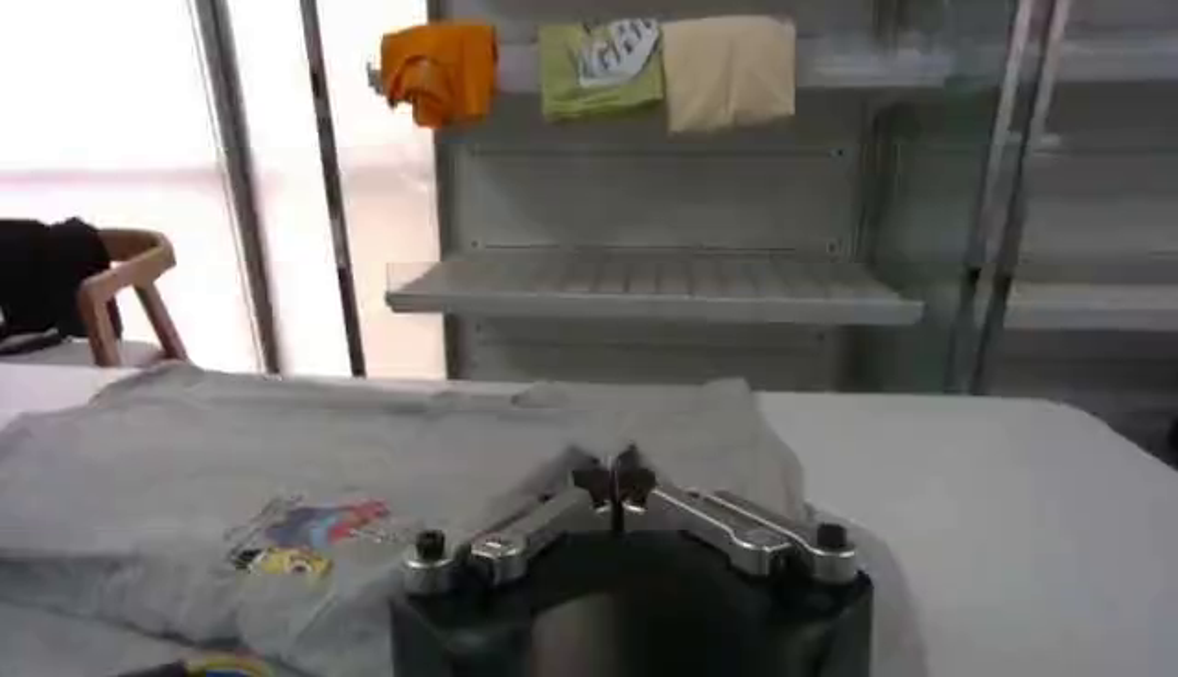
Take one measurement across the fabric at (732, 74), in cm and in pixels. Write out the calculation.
Real size ~ 18.7 cm
Edges: (667, 74), (794, 74)
Apparent size = 794 - 667 = 127 px
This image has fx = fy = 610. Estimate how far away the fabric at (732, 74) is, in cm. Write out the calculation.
Depth = focal length * real size / apparent size = 610 * 18.7 / 127 = 89.8 cm
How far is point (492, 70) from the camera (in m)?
0.949
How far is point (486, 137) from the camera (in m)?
1.343
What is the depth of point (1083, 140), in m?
1.204
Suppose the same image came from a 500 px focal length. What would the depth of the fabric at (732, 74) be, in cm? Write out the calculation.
Depth = focal length * real size / apparent size = 500 * 18.7 / 127 = 73.6 cm
